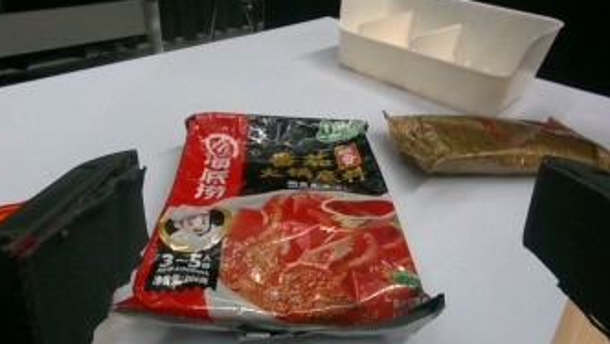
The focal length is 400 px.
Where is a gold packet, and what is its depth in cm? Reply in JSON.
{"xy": [456, 144], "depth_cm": 33.5}
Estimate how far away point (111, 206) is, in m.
0.074
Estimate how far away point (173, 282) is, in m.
0.179
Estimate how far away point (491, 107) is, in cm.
42.1
